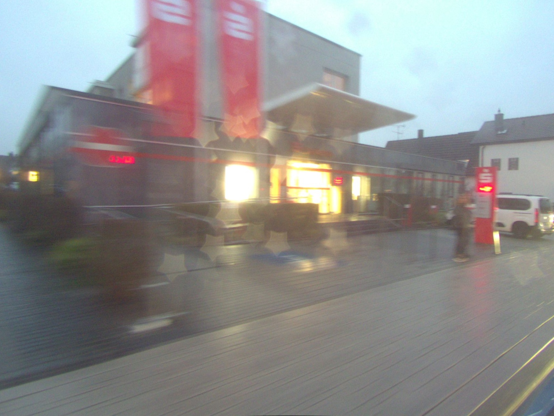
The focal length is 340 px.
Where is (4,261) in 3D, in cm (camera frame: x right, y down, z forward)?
(-547, 103, 715)

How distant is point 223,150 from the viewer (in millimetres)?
12933

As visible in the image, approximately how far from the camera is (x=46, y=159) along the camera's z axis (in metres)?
4.90

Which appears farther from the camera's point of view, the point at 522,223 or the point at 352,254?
the point at 522,223

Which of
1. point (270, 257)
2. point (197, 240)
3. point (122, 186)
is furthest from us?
point (122, 186)

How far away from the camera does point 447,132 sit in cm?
3426

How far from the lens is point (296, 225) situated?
11.3 metres

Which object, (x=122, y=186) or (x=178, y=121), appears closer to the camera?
(x=178, y=121)

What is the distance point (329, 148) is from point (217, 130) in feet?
19.7

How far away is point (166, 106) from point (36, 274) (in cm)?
433

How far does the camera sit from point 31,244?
904 centimetres

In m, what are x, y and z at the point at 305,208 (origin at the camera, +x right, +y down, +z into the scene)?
(0.98, 0.01, 11.53)

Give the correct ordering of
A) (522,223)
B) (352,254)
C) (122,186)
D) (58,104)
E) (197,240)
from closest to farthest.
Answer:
(58,104) < (352,254) < (197,240) < (122,186) < (522,223)

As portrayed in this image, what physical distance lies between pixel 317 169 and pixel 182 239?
29.2 feet

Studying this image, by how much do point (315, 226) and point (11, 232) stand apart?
32.8 ft

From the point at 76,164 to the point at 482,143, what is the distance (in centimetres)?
3184

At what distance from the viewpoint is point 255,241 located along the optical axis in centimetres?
995

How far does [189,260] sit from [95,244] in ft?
9.26

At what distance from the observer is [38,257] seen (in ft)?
24.6

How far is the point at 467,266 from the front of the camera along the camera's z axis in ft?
24.8

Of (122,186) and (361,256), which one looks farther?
(122,186)

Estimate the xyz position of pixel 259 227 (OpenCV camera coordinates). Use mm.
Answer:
(-520, 564, 10603)

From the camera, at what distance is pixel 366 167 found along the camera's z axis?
61.2ft
